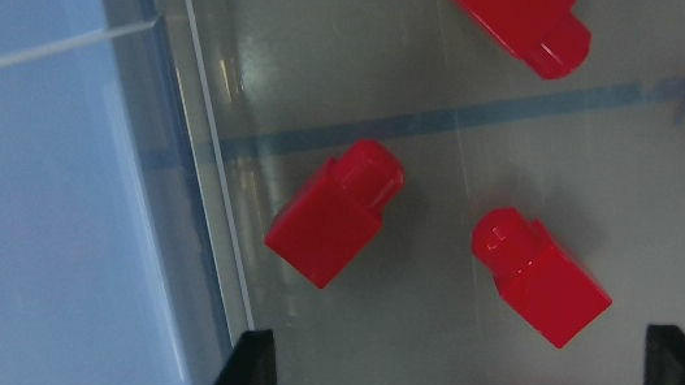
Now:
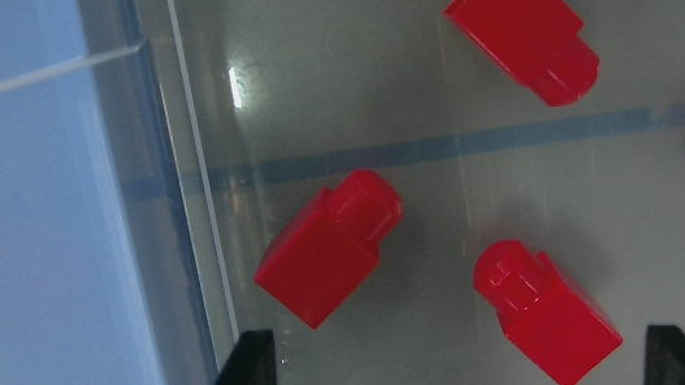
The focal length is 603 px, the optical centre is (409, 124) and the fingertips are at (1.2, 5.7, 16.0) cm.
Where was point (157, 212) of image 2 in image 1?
[172, 181]
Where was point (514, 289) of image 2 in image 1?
[508, 253]
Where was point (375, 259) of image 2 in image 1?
[378, 223]
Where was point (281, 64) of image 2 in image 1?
[289, 39]
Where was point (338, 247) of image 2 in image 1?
[344, 212]
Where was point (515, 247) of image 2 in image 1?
[510, 214]
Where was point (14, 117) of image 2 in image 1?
[36, 88]
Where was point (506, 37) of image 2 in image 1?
[502, 12]
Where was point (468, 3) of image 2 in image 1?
out of view
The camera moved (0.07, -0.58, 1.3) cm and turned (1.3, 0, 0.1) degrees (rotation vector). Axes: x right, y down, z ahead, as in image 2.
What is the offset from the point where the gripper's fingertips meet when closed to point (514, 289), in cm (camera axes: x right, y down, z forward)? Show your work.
Match in image 1: (508, 253)
Lens distortion: small
With the camera's turn undone = (508, 253) rotated by (-1.3, 0, -0.1) degrees = (509, 267)
Disparity in y = 267 - 289 = -22 px
Pixels from centre = 267 - 124 = 143 px
Depth = (focal length * move down - pixels from centre * move ahead) / disparity = (603 * (-0.58) - 143 * 1.3) / (-22) = (-349.74 - 185.9) / (-22) = -535.64 / (-22) = 24.3 cm
Right of the camera = (x - centre x) * depth / focal length = (514 - 409) * 24.3 / 603 = 4.2 cm
Down from the camera = (y - centre y) * depth / focal length = (289 - 124) * 24.3 / 603 = 6.6 cm
From the fingertips = (right, down, depth) - fingertips = (4.2, 6.6, 24.3) - (1.2, 5.7, 16.0) = (3.0, 0.9, 8.3) cm
If I closed now, would that point be between the fingertips? no
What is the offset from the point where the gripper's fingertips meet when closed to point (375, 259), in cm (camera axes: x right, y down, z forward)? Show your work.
Match in image 1: (378, 223)
Lens distortion: small
With the camera's turn undone = (378, 223) rotated by (-1.3, 0, -0.1) degrees = (378, 237)
Disparity in y = 237 - 259 = -22 px
Pixels from centre = 237 - 124 = 113 px
Depth = (focal length * move down - pixels from centre * move ahead) / disparity = (603 * (-0.58) - 113 * 1.3) / (-22) = (-349.74 - 146.9) / (-22) = -496.64 / (-22) = 22.6 cm
Right of the camera = (x - centre x) * depth / focal length = (375 - 409) * 22.6 / 603 = -1.3 cm
Down from the camera = (y - centre y) * depth / focal length = (259 - 124) * 22.6 / 603 = 5.1 cm
From the fingertips = (right, down, depth) - fingertips = (-1.3, 5.1, 22.6) - (1.2, 5.7, 16.0) = (-2.5, -0.6, 6.6) cm
If I closed now, would that point be between the fingertips? no
